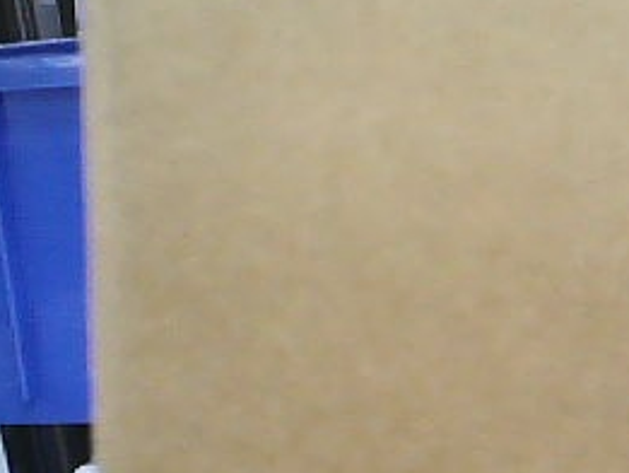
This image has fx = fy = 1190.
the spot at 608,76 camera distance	2.8 inches
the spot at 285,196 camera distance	3.0 inches
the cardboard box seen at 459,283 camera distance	3.0 inches
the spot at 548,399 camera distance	3.0 inches
